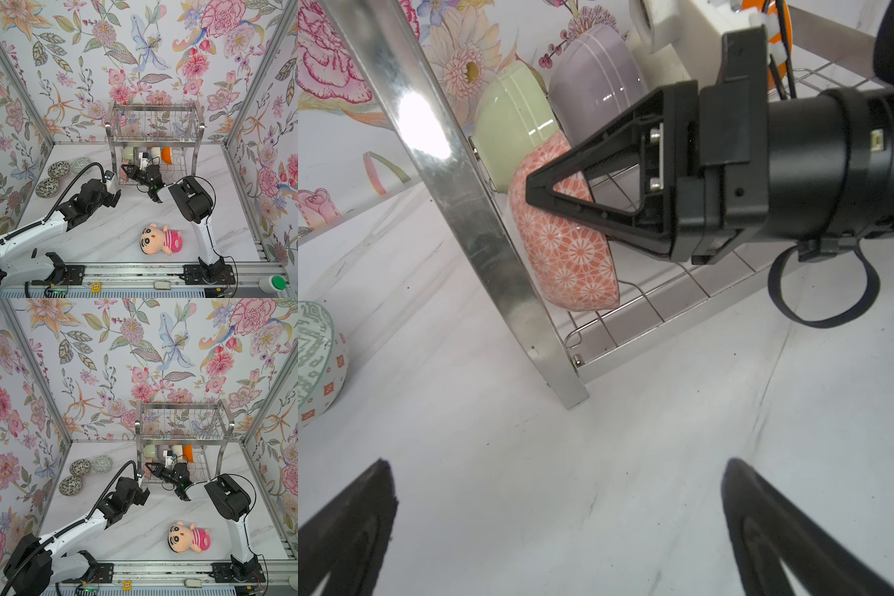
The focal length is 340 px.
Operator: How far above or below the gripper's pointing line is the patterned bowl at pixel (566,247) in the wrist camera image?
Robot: Up by 0.022 metres.
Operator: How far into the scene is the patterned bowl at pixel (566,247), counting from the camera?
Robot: ~0.191 metres.
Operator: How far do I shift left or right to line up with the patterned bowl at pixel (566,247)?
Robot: Right by 0.007 metres.
